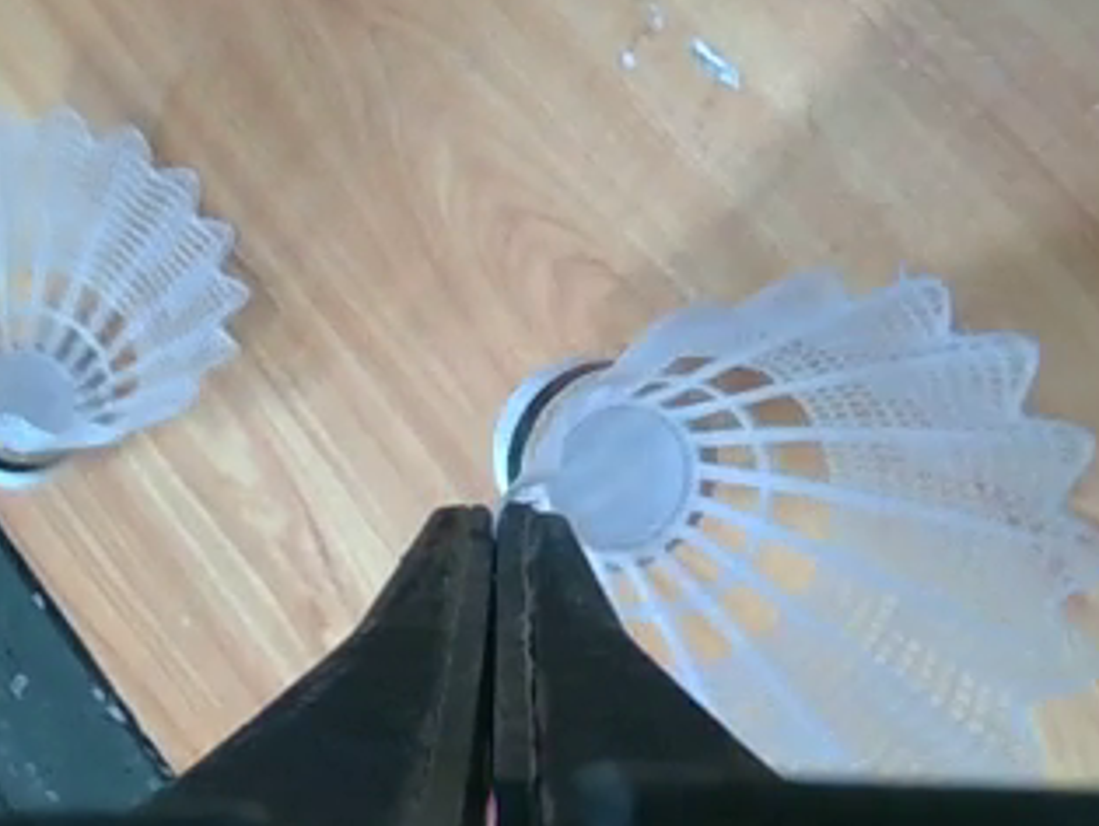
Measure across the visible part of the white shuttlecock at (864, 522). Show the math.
Real size ~ 7.0 cm
Edge pixels: (676, 312), (1031, 708)
Apparent size = sqrt((1031 - 676)**2 + (708 - 312)**2) = 532 px
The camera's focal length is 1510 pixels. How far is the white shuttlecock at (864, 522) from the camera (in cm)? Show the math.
Distance from the camera = focal length * real size / apparent size = 1510 * 7.0 / 532 = 19.9 cm
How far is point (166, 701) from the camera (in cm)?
32.4
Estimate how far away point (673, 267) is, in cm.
21.2
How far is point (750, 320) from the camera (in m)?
0.205
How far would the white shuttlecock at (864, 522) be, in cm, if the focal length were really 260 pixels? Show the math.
Distance from the camera = focal length * real size / apparent size = 260 * 7.0 / 532 = 3.4 cm
